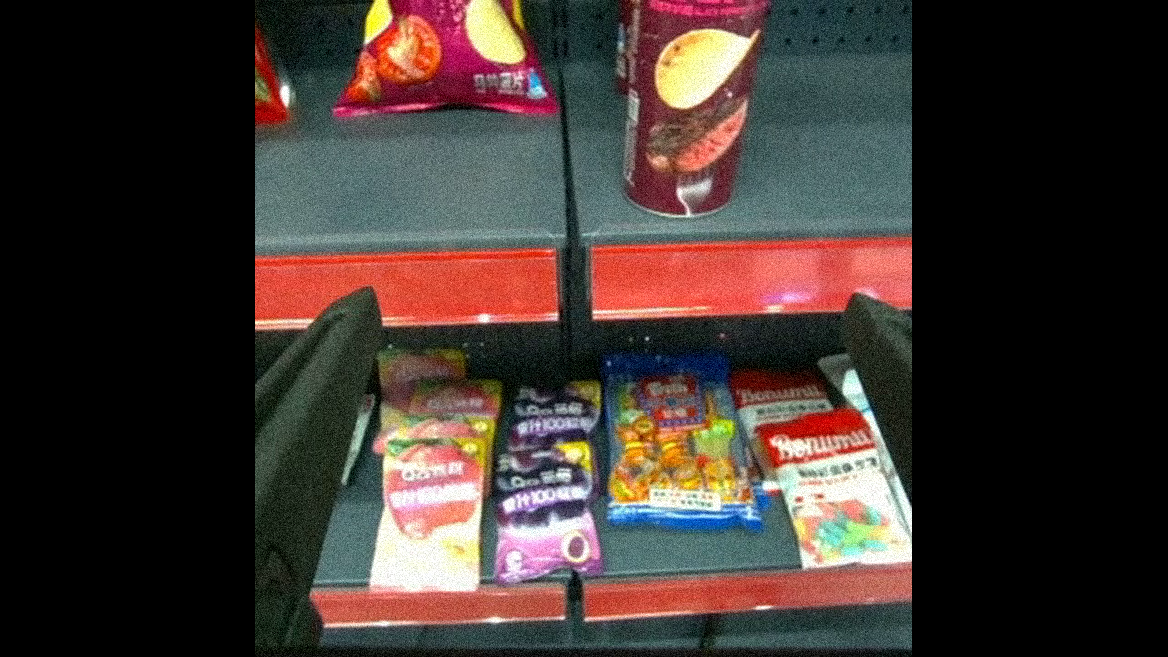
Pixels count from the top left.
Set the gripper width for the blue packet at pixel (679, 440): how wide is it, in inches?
6.1 inches.

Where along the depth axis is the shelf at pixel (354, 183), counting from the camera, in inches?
14.9 inches.

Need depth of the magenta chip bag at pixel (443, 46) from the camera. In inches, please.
16.5 inches.

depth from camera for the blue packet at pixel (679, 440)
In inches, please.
26.6 inches.

